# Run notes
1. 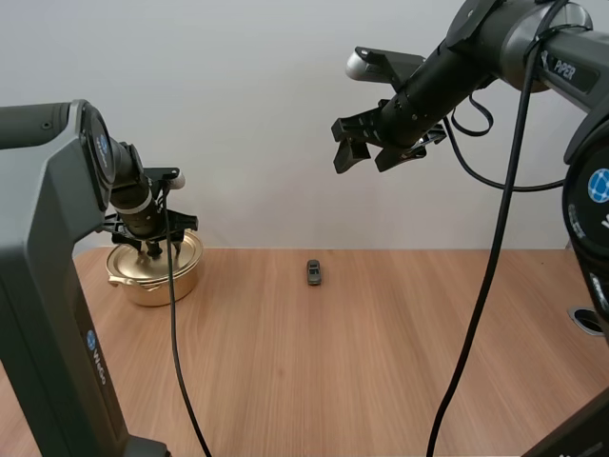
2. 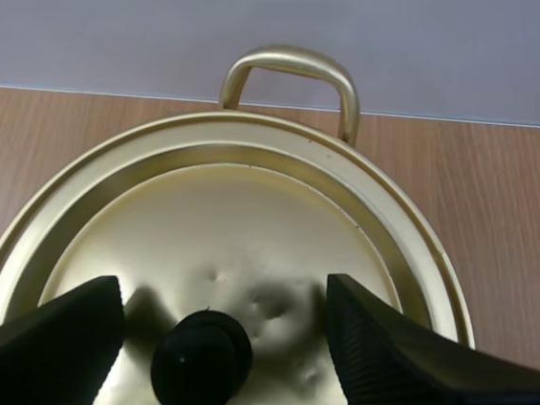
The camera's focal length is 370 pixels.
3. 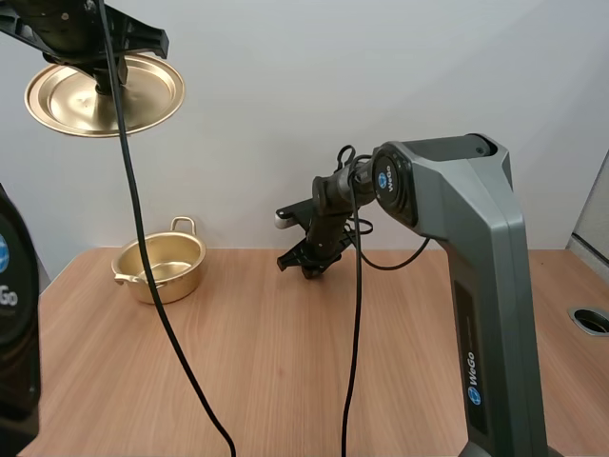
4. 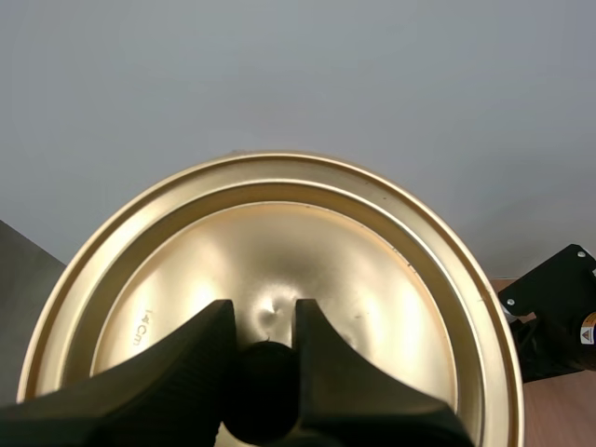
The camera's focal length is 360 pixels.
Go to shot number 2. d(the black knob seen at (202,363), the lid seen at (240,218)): 5 centimetres
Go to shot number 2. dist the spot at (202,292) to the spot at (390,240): 7 centimetres
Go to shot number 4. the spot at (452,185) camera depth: 38 centimetres
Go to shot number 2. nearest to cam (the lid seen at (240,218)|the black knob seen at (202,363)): The black knob
